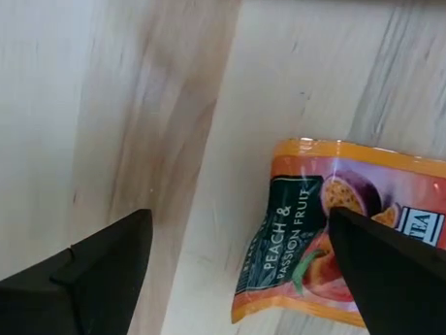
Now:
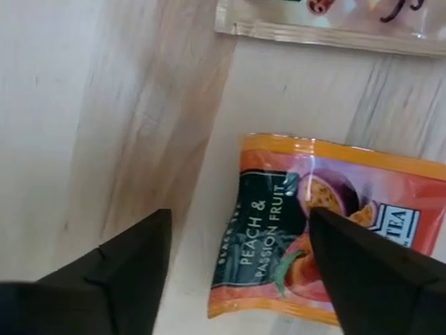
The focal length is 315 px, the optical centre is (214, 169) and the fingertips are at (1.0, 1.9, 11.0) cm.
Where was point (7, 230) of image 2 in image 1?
[16, 209]
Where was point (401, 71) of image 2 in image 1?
[422, 17]
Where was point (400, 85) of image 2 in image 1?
[421, 35]
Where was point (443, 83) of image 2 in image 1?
out of view
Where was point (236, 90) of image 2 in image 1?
[243, 50]
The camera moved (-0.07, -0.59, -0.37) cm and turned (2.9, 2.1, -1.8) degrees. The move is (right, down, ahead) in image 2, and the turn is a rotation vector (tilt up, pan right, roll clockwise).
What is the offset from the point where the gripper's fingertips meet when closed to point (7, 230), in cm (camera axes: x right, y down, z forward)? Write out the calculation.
Same point in image 1: (16, 209)
Lens distortion: small, but the parallax is too slight for a reliable depth
Estimated depth ≈ 11.1 cm
Right of the camera = (x - centre x) · depth / focal length = (7 - 214) · 11.1 / 315 = -7.3 cm
Down from the camera = (y - centre y) · depth / focal length = (230 - 169) · 11.1 / 315 = 2.1 cm
Offset = (right, down, depth) - fingertips = (-7.3, 2.1, 11.1) - (1.0, 1.9, 11.0) = (-8.3, 0.2, 0.1) cm
Would closing now pinch that exact spot? no
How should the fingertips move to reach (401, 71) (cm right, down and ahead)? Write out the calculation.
Same point in image 1: (422, 17)
Lens distortion: small
Corrected for the turn = (422, 17) rotated by (-2.9, -2.1, 1.8) degrees = (406, 45)
Shift in y = 45 - 71 = -26 px
Pixels from centre = 45 - 169 = -124 px
Depth = (focal length · move down - pixels from centre · move ahead) / shift = (315 · (-0.59) - (-124) · (-0.37)) / (-26) = (-185.85 - 45.88) / (-26) = -231.73 / (-26) = 8.9 cm
Right of the camera = (x - centre x) · depth / focal length = (401 - 214) · 8.9 / 315 = 5.3 cm
Down from the camera = (y - centre y) · depth / focal length = (71 - 169) · 8.9 / 315 = -2.8 cm
Offset = (right, down, depth) - fingertips = (5.3, -2.8, 8.9) - (1.0, 1.9, 11.0) = (4.3, -4.7, -2.1) cm
Would closing now pinch that exact spot? no
